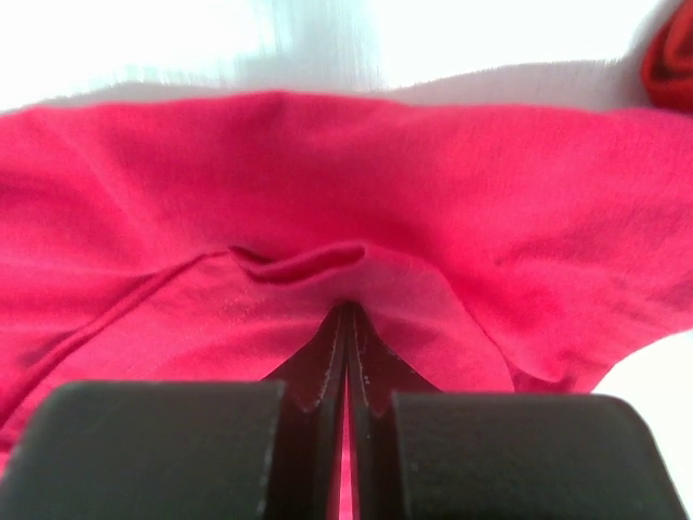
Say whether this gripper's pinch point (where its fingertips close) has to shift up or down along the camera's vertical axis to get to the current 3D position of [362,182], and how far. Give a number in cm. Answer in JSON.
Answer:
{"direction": "up", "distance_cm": 4.0}

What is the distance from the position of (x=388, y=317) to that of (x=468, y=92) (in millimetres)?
71

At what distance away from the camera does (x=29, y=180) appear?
0.117 metres

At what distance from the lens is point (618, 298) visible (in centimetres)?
12.9

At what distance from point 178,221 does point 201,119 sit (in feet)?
0.101

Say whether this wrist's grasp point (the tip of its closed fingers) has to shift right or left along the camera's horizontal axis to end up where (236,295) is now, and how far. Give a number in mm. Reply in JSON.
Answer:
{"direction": "left", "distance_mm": 34}

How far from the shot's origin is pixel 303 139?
0.357 ft

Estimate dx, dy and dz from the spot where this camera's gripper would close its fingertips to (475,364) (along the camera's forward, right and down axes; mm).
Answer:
(1, 47, 18)

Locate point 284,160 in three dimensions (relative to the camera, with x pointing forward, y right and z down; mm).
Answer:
(113, -17, -28)

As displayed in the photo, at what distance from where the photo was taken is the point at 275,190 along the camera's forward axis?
11.8 cm

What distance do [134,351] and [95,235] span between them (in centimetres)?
4.7

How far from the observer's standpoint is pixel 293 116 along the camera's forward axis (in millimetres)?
106

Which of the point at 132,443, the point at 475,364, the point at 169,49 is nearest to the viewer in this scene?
the point at 132,443

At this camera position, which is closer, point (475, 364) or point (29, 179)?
point (29, 179)

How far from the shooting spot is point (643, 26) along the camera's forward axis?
99mm

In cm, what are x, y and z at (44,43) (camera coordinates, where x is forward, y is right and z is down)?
(10.0, -7.2, -5.3)

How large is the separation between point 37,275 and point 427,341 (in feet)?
0.423

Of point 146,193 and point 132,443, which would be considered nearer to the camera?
point 132,443

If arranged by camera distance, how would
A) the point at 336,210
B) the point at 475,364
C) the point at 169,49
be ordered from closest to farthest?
the point at 169,49 → the point at 336,210 → the point at 475,364

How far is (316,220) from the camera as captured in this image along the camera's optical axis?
0.123m

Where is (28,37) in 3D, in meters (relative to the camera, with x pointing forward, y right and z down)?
(0.099, -0.075, -0.054)

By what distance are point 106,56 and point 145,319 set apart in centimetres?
8.0

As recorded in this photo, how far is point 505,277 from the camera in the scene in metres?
0.130

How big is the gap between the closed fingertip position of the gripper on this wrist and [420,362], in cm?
3.2

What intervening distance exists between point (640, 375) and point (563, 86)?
13.6cm

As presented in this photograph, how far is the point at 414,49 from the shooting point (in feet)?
0.334

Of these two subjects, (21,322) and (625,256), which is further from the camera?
(21,322)
